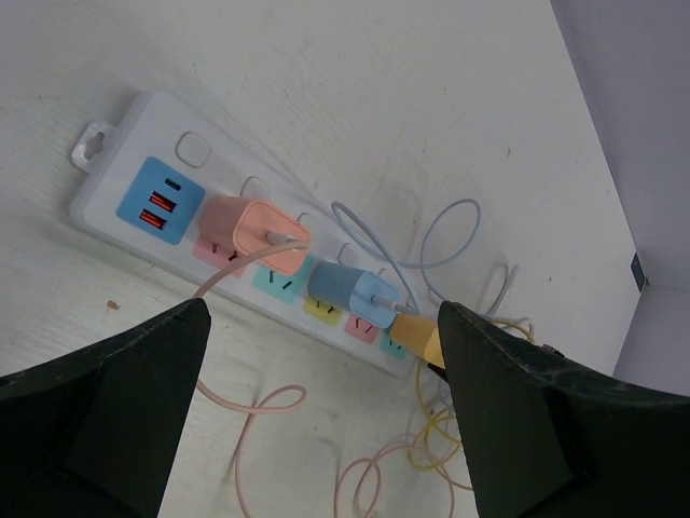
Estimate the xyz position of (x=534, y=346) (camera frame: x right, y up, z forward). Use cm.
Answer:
(4.7, -2.0, 9.9)

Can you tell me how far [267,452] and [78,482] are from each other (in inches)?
10.10

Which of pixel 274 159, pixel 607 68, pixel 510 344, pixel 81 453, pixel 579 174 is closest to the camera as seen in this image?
pixel 81 453

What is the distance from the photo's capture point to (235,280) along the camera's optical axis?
0.797 ft

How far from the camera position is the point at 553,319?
595 mm

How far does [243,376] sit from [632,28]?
1.761 feet

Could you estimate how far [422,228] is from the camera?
38.6cm

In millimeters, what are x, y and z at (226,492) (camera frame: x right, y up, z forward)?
(-78, -162, 297)

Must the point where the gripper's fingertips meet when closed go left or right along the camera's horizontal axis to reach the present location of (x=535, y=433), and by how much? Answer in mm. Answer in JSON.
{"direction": "right", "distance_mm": 42}

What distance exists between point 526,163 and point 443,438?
1.063 feet

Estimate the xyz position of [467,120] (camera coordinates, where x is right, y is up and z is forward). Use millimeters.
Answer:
(125, 137, 404)

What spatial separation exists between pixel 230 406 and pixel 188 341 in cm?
16.8

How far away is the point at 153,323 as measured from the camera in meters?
0.118

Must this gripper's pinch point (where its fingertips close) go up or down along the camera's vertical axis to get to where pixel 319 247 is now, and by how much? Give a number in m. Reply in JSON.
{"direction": "up", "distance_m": 0.027}

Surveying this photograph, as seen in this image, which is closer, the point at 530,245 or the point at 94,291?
the point at 94,291

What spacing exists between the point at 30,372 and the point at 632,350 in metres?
1.014

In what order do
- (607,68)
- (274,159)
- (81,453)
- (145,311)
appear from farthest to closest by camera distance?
(607,68) → (274,159) → (145,311) → (81,453)

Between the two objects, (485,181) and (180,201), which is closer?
(180,201)

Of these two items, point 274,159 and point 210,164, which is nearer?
point 210,164

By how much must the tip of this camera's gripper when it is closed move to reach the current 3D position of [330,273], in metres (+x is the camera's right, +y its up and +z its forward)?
(0.001, 0.010, 0.117)

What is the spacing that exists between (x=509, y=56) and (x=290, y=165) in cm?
29.3

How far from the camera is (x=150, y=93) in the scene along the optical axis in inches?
8.24

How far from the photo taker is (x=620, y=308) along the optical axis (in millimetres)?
771

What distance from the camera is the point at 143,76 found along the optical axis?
225 mm

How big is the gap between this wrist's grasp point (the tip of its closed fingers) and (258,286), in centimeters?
11.2

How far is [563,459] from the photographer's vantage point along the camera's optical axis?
0.222 ft

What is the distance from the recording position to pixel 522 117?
465 millimetres
